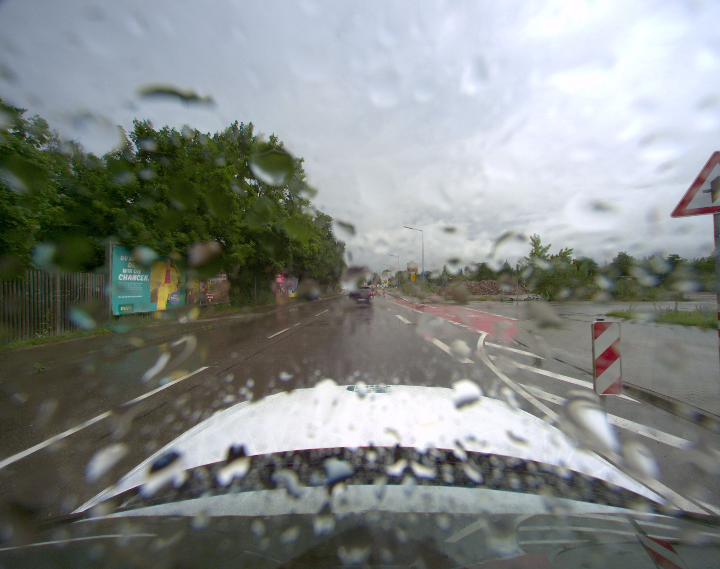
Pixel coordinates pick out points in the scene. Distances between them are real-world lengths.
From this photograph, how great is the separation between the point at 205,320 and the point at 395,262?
3083cm

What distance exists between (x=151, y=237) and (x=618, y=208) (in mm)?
13884

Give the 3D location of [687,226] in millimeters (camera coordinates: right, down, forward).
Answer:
(4215, -723, 3523)

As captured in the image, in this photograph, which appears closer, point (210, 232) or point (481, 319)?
point (481, 319)

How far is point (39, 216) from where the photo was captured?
726cm

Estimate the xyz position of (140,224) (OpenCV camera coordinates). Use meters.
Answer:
(-8.36, -2.16, 10.04)

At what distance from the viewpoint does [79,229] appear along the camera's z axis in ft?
33.4

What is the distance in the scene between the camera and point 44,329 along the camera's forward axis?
7625 mm

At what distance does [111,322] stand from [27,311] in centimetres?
213

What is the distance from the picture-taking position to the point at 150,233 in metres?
10.5

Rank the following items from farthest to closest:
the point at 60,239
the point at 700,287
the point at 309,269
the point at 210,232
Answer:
1. the point at 700,287
2. the point at 309,269
3. the point at 210,232
4. the point at 60,239

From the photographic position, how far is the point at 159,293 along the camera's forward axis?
1167 centimetres

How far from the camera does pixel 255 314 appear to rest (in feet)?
49.0

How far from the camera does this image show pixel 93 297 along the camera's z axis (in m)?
9.05

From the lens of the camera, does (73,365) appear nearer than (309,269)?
Yes

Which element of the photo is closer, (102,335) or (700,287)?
(102,335)

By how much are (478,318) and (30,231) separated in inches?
588

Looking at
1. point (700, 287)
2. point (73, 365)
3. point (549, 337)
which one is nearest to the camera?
point (549, 337)

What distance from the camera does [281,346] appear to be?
267 inches

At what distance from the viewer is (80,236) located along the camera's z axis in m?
10.5

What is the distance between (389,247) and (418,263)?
4.81 metres

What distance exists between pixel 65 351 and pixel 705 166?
39.2 ft

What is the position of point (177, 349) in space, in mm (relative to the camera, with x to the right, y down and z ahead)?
(-8697, 3068, 12489)
